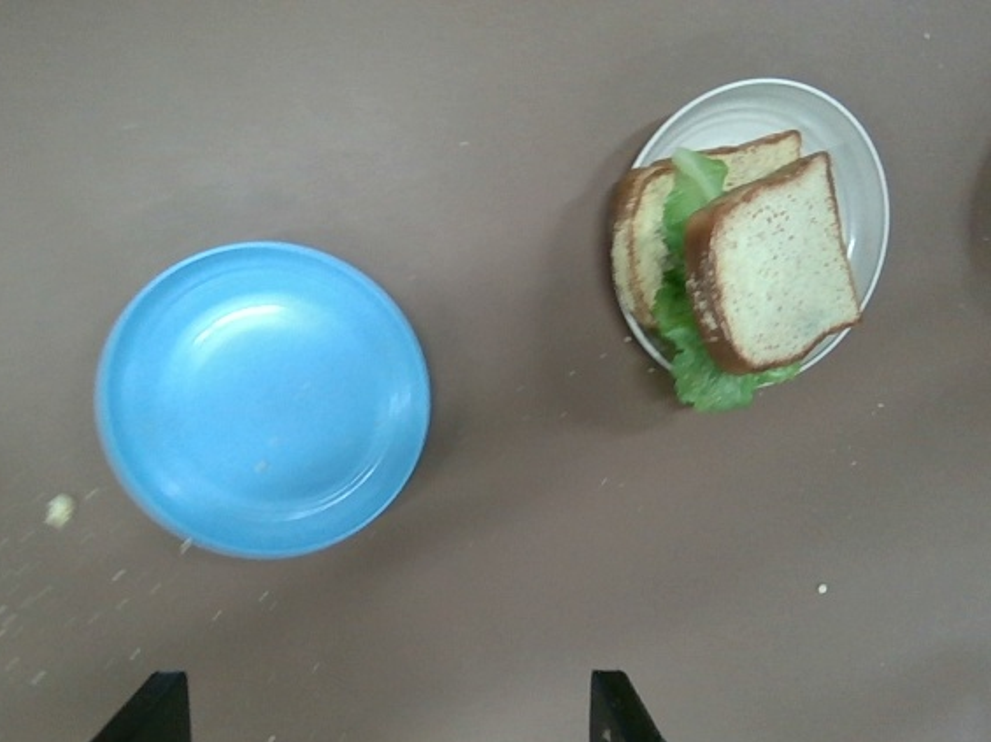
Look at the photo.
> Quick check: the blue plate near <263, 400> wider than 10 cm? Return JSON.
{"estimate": true}
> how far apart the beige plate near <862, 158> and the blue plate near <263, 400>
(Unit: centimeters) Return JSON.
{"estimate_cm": 42.6}
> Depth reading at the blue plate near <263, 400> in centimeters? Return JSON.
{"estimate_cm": 43.5}
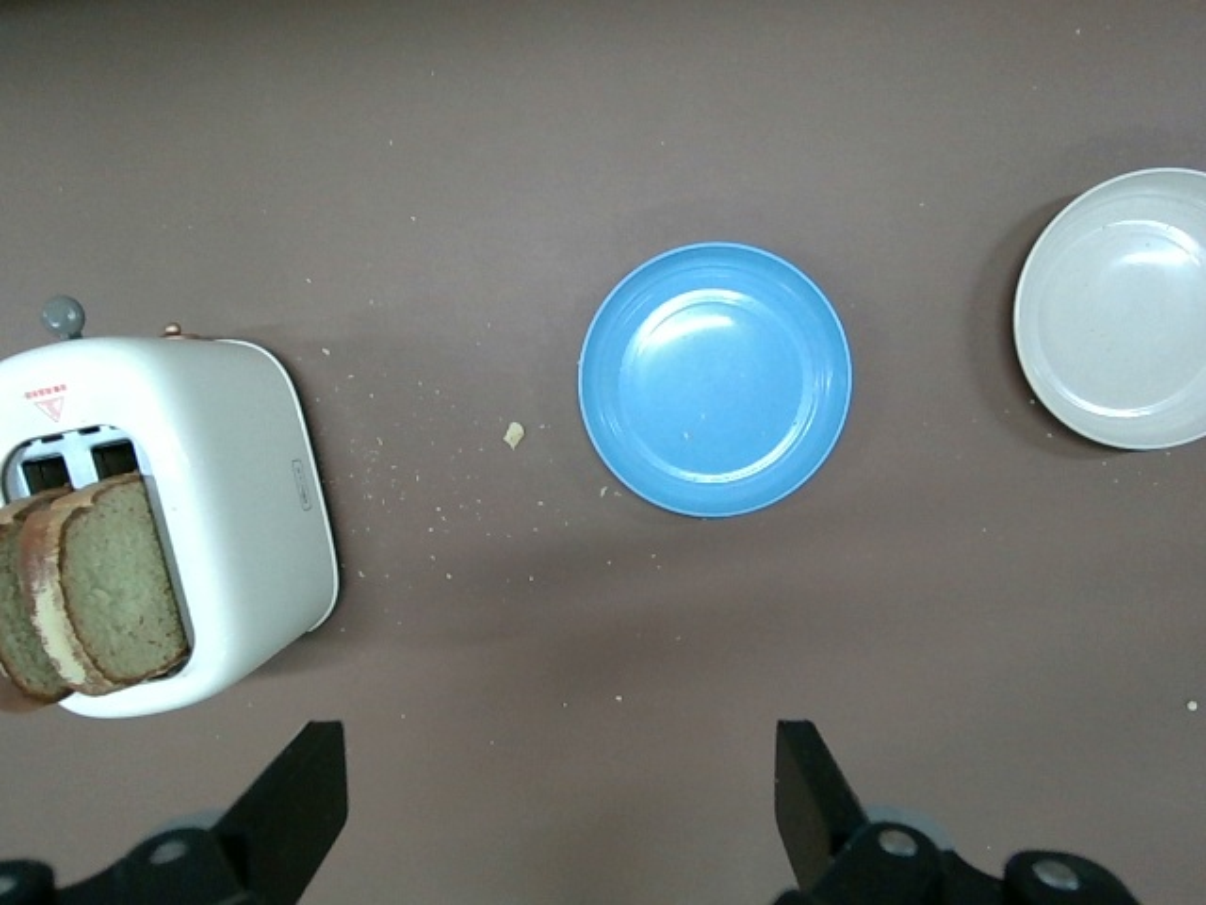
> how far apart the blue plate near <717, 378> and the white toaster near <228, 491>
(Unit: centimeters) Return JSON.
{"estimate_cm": 33.8}
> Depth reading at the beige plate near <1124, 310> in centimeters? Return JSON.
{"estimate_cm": 51.8}
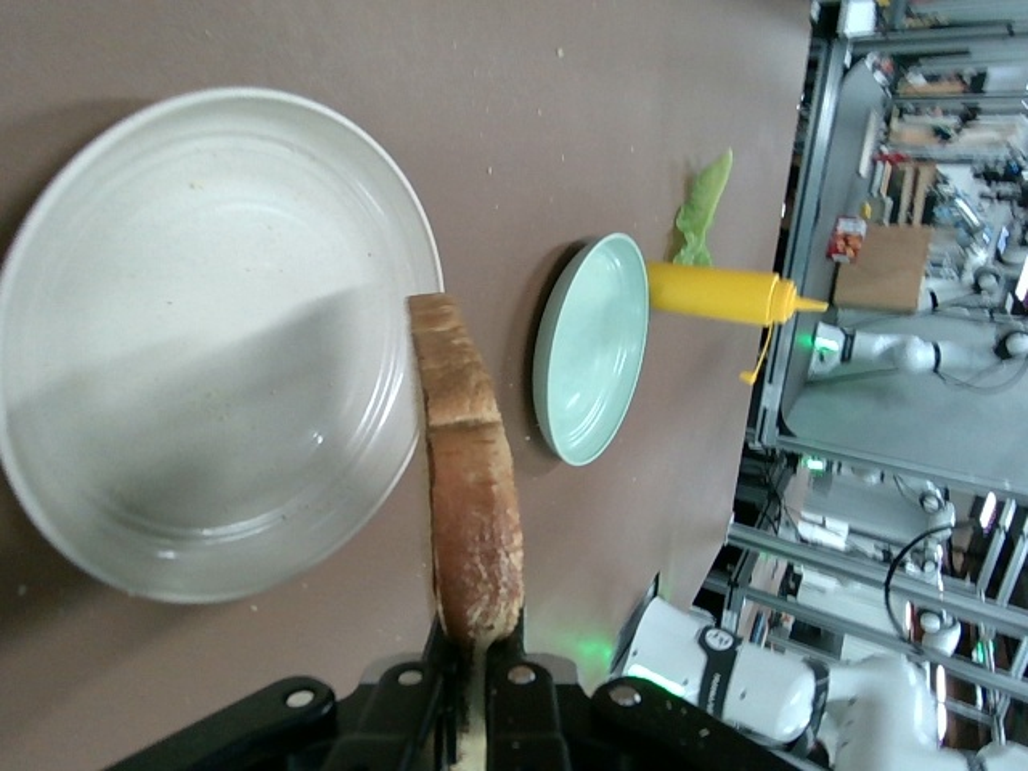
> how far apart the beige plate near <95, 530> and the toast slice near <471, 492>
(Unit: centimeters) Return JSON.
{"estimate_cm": 16.3}
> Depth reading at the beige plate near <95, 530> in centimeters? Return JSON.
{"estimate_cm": 21.1}
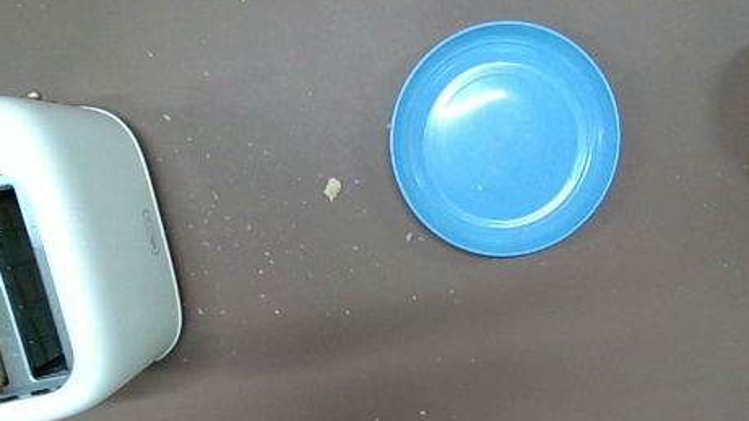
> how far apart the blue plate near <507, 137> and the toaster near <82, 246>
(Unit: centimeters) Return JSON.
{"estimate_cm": 35.0}
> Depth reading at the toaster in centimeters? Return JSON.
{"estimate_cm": 41.6}
